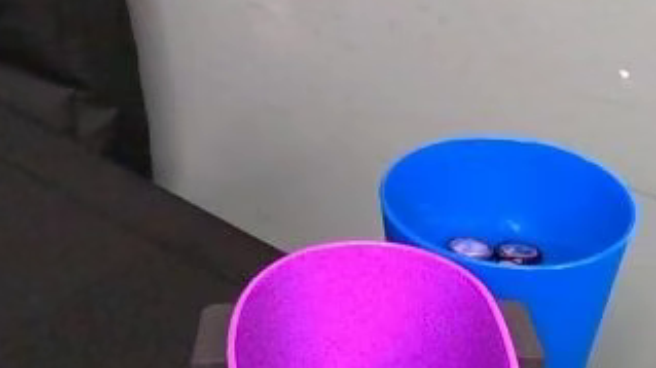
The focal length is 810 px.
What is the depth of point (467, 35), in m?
0.666
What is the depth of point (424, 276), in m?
0.162
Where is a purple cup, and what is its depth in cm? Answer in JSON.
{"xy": [373, 358], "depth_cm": 16.9}
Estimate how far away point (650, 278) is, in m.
0.624
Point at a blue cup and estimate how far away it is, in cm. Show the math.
Pixel: (496, 190)
Edge pixels: (428, 145), (607, 297)
Size in the image = sqrt((607 - 428)**2 + (297 - 145)**2) = 235 px
Real size ~ 6.3 cm
Depth = focal length * real size / size in the image = 810 * 6.3 / 235 = 21.7 cm
